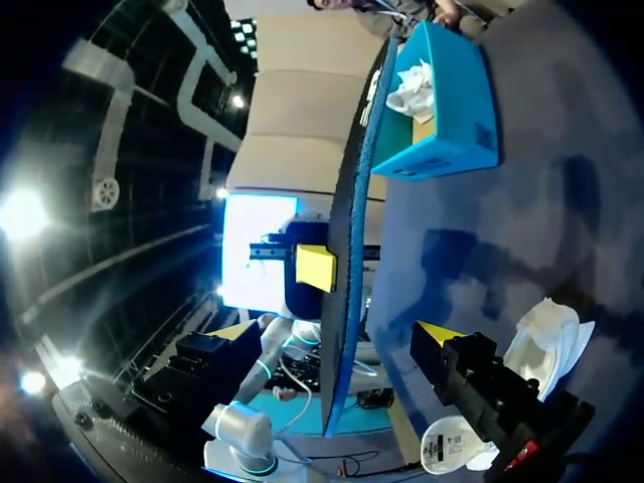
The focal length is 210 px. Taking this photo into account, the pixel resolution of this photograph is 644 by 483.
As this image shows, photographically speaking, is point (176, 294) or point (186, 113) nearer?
point (186, 113)

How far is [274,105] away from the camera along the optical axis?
1.838m

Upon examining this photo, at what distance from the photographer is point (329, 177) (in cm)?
188.2

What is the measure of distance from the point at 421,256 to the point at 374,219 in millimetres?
1468

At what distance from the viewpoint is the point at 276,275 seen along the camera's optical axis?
1.811 metres

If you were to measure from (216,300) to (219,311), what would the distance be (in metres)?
0.332

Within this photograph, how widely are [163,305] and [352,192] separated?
4.990m

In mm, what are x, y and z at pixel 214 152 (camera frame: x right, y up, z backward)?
(-3013, 2354, -4239)

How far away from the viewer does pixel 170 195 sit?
327.2 cm

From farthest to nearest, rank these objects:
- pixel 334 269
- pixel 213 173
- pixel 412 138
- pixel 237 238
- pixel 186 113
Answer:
1. pixel 213 173
2. pixel 186 113
3. pixel 237 238
4. pixel 412 138
5. pixel 334 269

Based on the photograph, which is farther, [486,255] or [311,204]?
[311,204]

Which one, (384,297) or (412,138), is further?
(384,297)

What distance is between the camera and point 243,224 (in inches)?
67.33

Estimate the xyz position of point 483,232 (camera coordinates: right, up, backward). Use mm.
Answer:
(262, 26, -311)

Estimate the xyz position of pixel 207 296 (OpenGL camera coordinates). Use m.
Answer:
(-3.356, -1.275, -4.694)

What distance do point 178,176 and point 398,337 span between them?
4.798 metres

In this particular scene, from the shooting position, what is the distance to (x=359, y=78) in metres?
1.785

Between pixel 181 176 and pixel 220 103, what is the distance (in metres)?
2.070

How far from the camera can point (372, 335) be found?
2.802ft

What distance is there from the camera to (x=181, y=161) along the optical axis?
10.887 ft

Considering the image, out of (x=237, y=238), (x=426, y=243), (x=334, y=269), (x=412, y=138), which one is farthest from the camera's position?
(x=237, y=238)

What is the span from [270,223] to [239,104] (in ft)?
14.818

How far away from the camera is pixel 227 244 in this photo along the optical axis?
1.703 m
